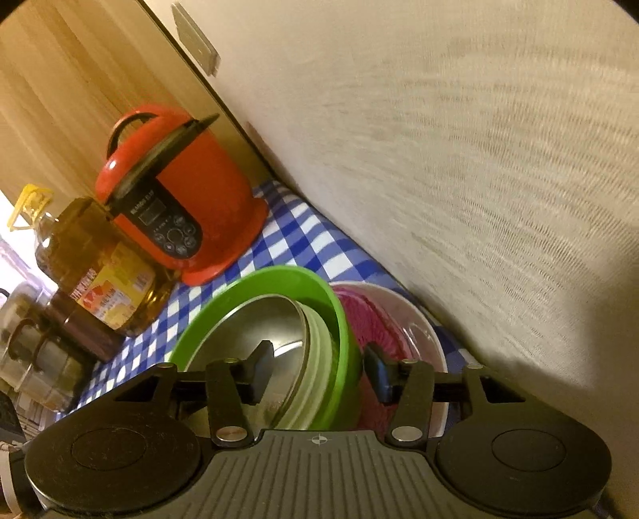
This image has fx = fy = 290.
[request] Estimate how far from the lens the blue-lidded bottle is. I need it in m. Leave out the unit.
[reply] No blue-lidded bottle in this image
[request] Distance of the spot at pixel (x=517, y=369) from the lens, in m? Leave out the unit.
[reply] 0.134
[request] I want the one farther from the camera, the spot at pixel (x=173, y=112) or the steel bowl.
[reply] spot at pixel (x=173, y=112)
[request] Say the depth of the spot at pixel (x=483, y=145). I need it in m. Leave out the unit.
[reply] 0.065
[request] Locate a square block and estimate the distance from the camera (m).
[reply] Not in view
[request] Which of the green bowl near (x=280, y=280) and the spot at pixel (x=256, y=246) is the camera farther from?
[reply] spot at pixel (x=256, y=246)
